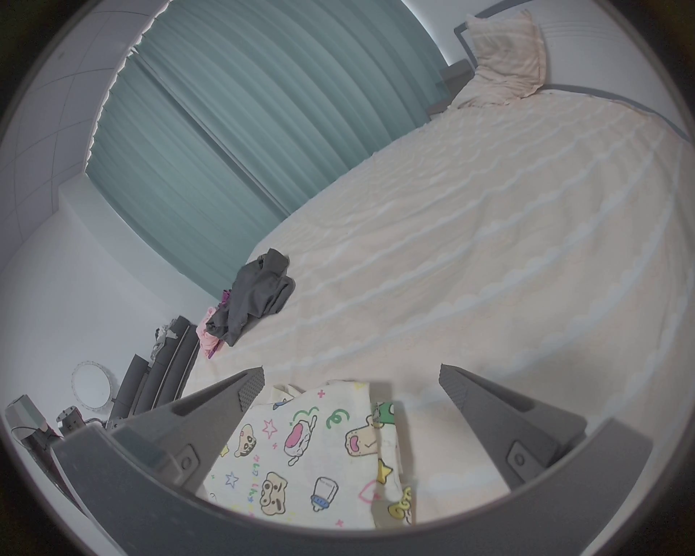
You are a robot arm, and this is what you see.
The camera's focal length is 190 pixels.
Prompt: What is the distance between the camera and the spot at pixel (179, 327), in centimeters? Round it.
Response: ~159 centimetres

Prompt: What's the distance to the spot at pixel (236, 211) from the camera position, in centimeters? Round it.
Response: ~144 centimetres

Prompt: For the spot at pixel (272, 146) and the spot at pixel (219, 327), whose distance to the camera is larger?
Response: the spot at pixel (272, 146)

Prompt: does the spot at pixel (361, 142) sit further than 90 centimetres away from the lens
Write 1 for yes and 0 for no.
Response: 1

